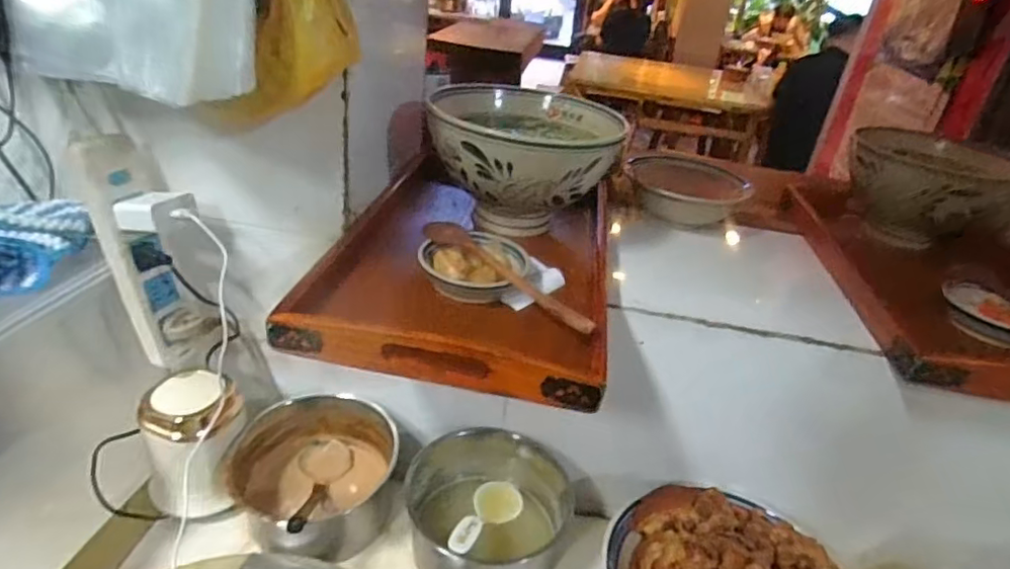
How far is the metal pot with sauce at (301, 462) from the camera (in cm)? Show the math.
Opposite edges: (225, 466), (396, 466)
True span ≈ 19.3 cm
Span in the image = 396 − 225 = 171 px
Focal length ≈ 590 px
Depth = focal length × true span ÷ span in the image = 590 × 19.3 ÷ 171 = 66.6 cm
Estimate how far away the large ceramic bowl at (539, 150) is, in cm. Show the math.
Opposite edges: (426, 126), (629, 126)
True span ≈ 23.2 cm
Span in the image = 629 − 426 = 203 px
Depth = focal length × true span ÷ span in the image = 590 × 23.2 ÷ 203 = 67.4 cm
